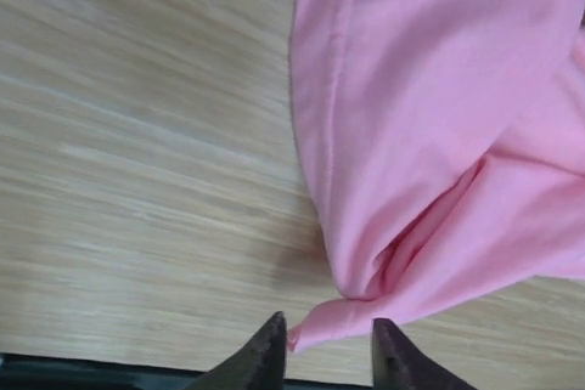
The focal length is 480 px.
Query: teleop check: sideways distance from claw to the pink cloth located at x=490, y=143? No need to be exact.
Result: 3in right
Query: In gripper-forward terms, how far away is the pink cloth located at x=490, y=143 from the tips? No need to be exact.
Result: roughly 4in
